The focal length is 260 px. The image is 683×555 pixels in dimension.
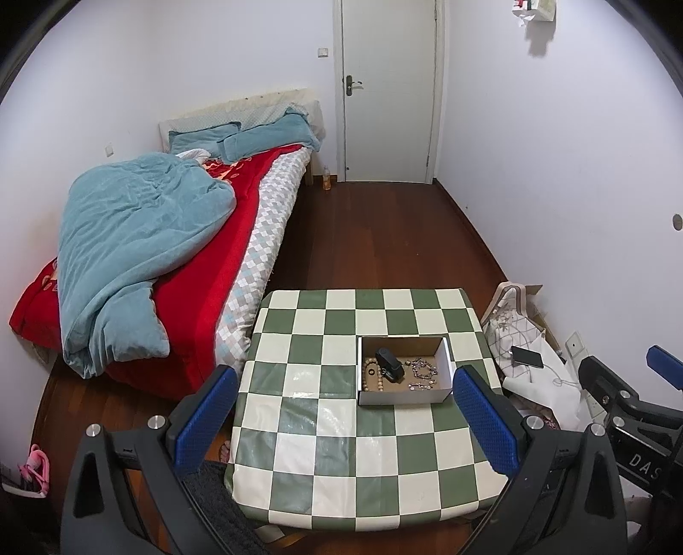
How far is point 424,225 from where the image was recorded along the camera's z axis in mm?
1779

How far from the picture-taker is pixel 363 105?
1810 millimetres

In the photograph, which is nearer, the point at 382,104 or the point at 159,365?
the point at 159,365

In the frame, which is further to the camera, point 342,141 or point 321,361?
point 342,141

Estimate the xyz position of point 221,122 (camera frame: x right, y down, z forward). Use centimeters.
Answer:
(-106.0, -145.5, 175.4)

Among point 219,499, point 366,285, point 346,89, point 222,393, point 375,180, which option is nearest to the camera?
point 222,393

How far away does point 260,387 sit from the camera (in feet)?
1.653

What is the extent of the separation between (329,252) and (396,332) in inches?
40.06

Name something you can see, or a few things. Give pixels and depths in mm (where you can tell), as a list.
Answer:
- teal quilt [141,256]: 579 mm
- white open box [404,397]: 448 mm
- closed door [389,86]: 1669 mm
- wooden bead bracelet [372,376]
- green-and-white checked table [342,461]: 397 mm
- phone [528,357]: 771 mm

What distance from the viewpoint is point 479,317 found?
117.3 centimetres

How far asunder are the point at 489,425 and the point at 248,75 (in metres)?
2.511

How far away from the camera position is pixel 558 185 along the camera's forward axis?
75.3cm

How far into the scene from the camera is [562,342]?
2.562ft

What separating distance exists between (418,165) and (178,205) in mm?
2117

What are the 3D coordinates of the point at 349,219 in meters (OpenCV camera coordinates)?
(0.043, -0.504, 1.825)

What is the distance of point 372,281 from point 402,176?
4.765ft

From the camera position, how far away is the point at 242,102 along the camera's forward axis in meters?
1.692

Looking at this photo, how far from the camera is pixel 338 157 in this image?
2161 millimetres
